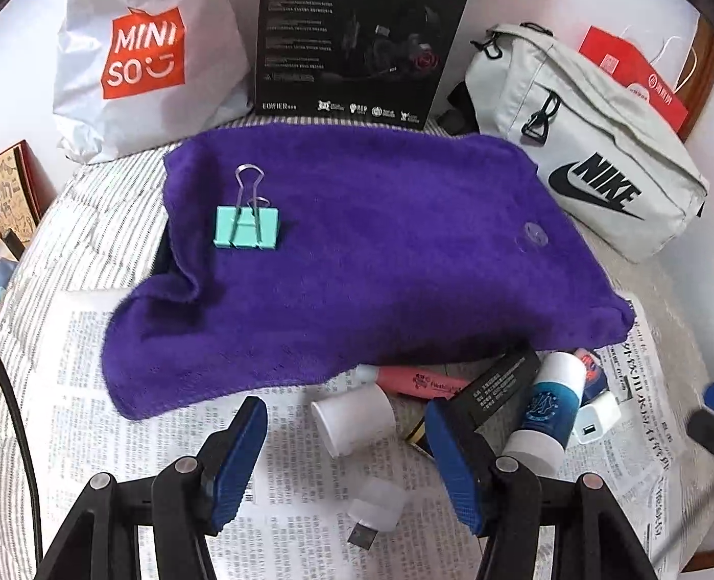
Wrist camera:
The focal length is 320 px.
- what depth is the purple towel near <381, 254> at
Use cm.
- 21.5 centimetres.
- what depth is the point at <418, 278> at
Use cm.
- 20.8 centimetres.
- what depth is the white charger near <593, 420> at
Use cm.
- 15.0 centimetres.
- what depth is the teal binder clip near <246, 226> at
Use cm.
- 19.3 centimetres.
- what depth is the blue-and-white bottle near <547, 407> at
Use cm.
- 14.0 centimetres.
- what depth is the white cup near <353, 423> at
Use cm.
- 12.7 centimetres.
